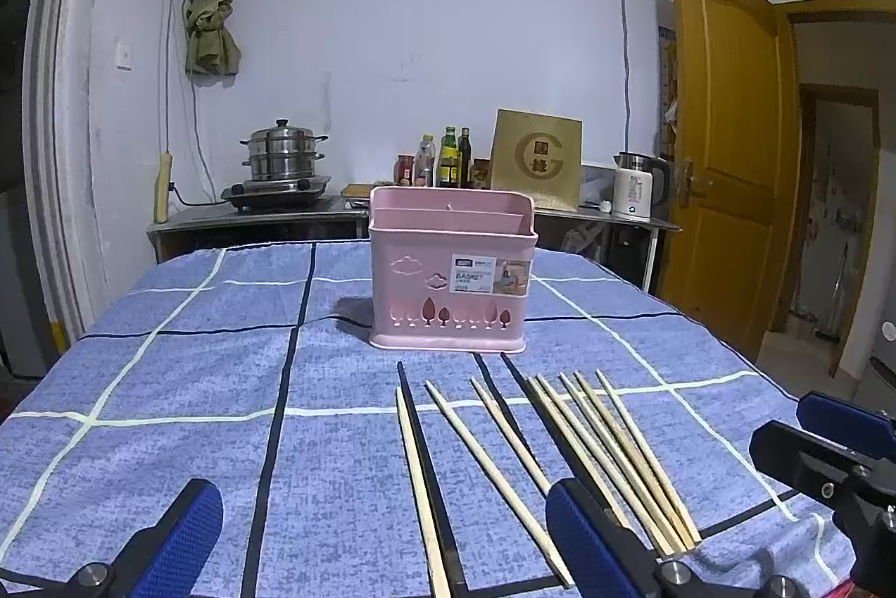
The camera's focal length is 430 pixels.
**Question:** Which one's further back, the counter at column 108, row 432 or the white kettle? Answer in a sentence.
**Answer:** Of the counter and the white kettle, the one with the larger depth is the white kettle.

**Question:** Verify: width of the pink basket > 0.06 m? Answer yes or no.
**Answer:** Yes

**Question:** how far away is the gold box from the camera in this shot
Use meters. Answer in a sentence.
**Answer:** The gold box appears at a camera distance of 1.189 m.

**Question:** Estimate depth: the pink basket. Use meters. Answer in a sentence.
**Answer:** The pink basket appears at a camera distance of 0.362 m.

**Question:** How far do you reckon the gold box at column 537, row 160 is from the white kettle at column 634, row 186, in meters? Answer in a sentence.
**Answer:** As the crow flies, the gold box to the white kettle is 0.369 m.

